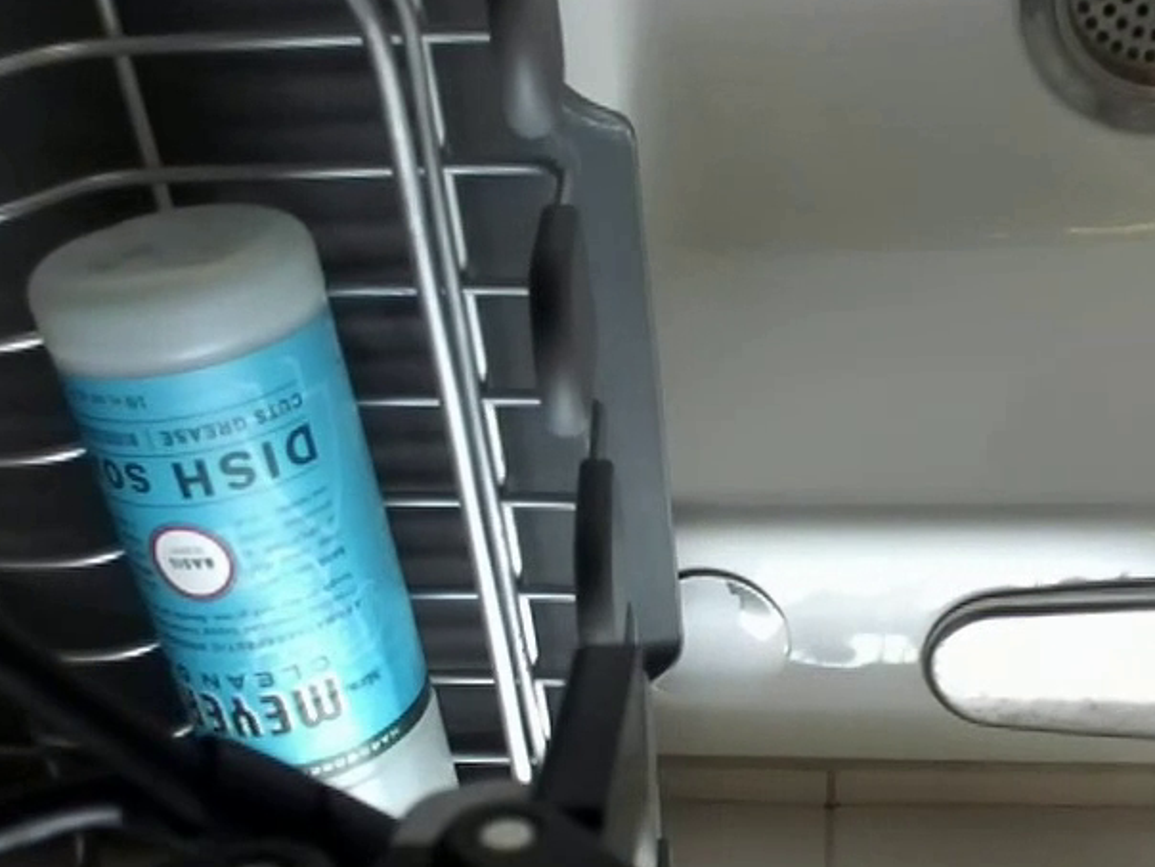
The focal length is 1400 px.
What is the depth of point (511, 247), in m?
0.325
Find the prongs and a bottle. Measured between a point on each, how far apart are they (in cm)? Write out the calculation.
Prongs: at (561, 322), depth ≈ 29.9 cm
Bottle: at (257, 511), depth ≈ 32.2 cm
Gap in the image plane ≈ 8.3 cm
Depth gap = 32.2 - 29.9 = 2.3 cm
Straight-line distance = sqrt(gap in the image plane^2 + depth gap^2) = sqrt(8.3^2 + 2.3^2) = 8.6 cm
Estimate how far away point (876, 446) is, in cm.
45.5
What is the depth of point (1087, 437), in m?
0.451
